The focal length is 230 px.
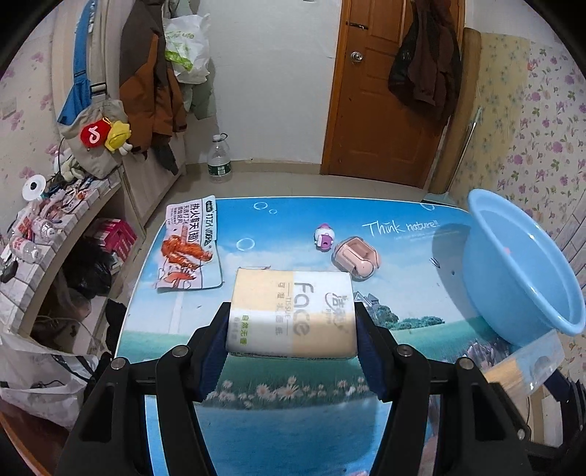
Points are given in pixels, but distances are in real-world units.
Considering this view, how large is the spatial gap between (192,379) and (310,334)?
55mm

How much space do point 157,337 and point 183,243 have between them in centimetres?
11.2

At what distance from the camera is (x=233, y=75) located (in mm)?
1044

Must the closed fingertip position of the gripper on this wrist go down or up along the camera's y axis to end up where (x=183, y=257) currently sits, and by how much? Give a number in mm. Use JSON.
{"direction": "up", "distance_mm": 25}

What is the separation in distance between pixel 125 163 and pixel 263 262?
36.53 inches

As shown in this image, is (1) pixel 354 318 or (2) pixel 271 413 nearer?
(1) pixel 354 318

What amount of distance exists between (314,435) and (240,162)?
1595 mm

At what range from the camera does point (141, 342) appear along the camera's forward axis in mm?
155

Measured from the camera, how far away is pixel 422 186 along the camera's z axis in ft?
5.34

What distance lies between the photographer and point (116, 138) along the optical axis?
53.4 cm

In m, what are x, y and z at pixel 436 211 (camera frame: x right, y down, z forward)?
(0.270, -0.069, 0.353)

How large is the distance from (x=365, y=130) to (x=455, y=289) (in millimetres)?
1425

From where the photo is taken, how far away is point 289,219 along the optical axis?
0.965 feet

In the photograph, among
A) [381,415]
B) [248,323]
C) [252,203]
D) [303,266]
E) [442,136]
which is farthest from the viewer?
[442,136]

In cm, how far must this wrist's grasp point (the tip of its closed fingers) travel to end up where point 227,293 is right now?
9.7

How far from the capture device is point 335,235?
27.7cm

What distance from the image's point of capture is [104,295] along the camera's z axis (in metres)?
0.68

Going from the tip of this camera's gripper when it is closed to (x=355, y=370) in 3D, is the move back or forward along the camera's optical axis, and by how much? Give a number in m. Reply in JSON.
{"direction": "forward", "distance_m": 0.026}

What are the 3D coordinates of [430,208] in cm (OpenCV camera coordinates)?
(25.8, -7.4, 35.8)

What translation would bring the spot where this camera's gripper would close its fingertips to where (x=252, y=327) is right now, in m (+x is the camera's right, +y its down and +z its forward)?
(-0.018, 0.001, -0.034)

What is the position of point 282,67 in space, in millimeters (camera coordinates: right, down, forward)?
(-55, -1083, 1033)

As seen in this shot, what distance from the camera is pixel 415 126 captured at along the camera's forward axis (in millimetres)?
1260

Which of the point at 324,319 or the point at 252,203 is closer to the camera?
the point at 324,319

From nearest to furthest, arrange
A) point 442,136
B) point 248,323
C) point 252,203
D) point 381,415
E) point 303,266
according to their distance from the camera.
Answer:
point 248,323 < point 381,415 < point 303,266 < point 252,203 < point 442,136

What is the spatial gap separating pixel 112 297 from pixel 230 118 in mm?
1246

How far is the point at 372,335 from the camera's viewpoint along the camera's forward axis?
84 mm

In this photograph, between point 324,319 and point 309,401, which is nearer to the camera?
point 324,319
